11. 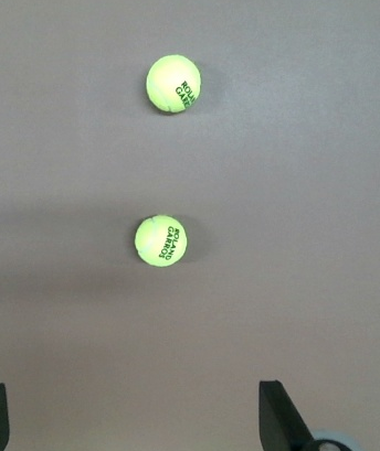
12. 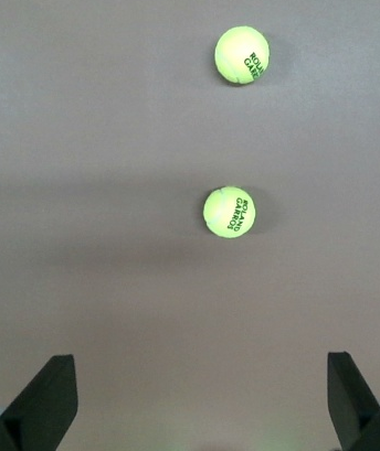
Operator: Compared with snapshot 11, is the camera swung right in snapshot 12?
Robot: no
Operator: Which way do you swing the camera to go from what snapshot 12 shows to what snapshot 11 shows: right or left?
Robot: right
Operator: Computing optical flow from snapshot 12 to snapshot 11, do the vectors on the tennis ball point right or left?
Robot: left
